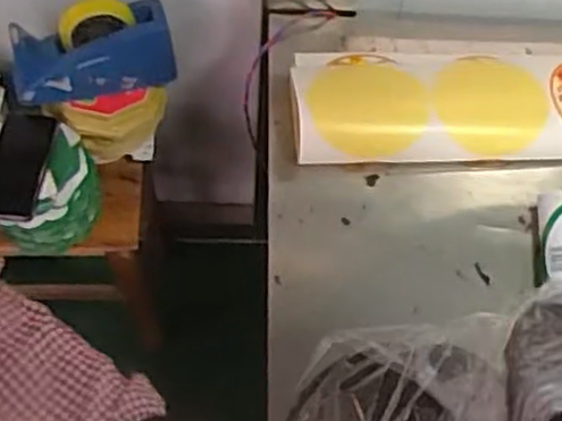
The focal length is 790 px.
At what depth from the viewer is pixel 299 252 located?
34.80 inches

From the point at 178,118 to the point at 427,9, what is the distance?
1.456ft

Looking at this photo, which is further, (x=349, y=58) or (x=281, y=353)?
(x=349, y=58)

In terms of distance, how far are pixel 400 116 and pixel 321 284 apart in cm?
22.9

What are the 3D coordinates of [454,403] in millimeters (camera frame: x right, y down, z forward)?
(118, 131, 530)

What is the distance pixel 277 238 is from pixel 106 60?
14.00 inches

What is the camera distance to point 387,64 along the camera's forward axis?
97.0 cm

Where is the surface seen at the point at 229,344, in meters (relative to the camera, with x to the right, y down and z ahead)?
(-0.101, 0.265, 1.565)

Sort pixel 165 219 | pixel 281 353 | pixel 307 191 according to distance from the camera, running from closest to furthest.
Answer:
pixel 281 353
pixel 307 191
pixel 165 219

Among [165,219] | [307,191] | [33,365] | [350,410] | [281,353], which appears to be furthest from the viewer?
[165,219]

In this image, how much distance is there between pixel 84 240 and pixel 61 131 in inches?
5.99

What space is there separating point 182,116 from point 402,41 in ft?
1.447

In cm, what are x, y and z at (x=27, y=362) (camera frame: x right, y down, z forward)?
(-12.9, 7.8, 40.9)

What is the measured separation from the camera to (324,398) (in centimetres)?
56.3

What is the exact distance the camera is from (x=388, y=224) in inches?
35.41

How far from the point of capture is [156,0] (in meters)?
1.049

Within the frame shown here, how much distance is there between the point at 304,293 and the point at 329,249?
64mm

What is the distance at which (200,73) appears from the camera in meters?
1.210

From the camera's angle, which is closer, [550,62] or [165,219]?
[550,62]

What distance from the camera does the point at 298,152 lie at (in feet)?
3.113

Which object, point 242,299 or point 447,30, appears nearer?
point 447,30

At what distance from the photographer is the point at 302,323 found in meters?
0.827

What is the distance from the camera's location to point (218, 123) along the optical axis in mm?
1298
